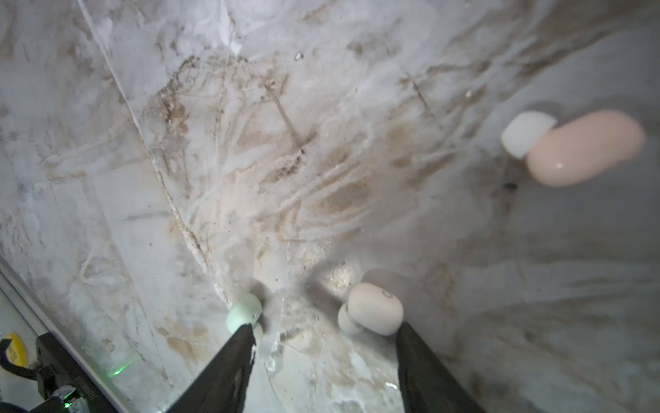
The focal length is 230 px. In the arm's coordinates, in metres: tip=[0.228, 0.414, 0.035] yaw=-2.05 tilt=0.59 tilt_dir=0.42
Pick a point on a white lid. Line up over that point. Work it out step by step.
White lid: pixel (532, 124)
Where the gripper would land: (337, 316)
Gap right in the picture ≈ 0.062 m
Gap up in the picture ≈ 0.075 m
Picture right, in the arm's axes = (cos(yaw), sin(yaw)) = (cos(-2.05), sin(-2.05)) = (-0.461, -0.887)
Picture up, in the arm's axes = (-sin(yaw), cos(yaw)) = (0.887, -0.461)
Move = gap right · picture right + gap up · picture up = 0.062 · (-0.461, -0.887) + 0.075 · (0.887, -0.461) = (0.038, -0.090) m
Target = tip + move = (0.228, 0.414) + (0.038, -0.090) = (0.266, 0.324) m
Length of the move = √(0.038² + (-0.090)²) = 0.098 m
Lined up already (within 0.02 m)? 0.098 ≥ 0.02, so no
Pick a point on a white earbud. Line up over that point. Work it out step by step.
White earbud: pixel (372, 310)
Where the gripper would land: (337, 316)
Gap right in the picture ≈ 0.019 m
Gap up in the picture ≈ 0.012 m
Picture right, in the arm's axes = (cos(yaw), sin(yaw)) = (cos(-2.05), sin(-2.05)) = (-0.461, -0.887)
Picture up, in the arm's axes = (-sin(yaw), cos(yaw)) = (0.887, -0.461)
Move = gap right · picture right + gap up · picture up = 0.019 · (-0.461, -0.887) + 0.012 · (0.887, -0.461) = (0.002, -0.022) m
Target = tip + move = (0.228, 0.414) + (0.002, -0.022) = (0.230, 0.392) m
Length of the move = √(0.002² + (-0.022)²) = 0.022 m
Lined up already (within 0.02 m)? 0.022 ≥ 0.02, so no
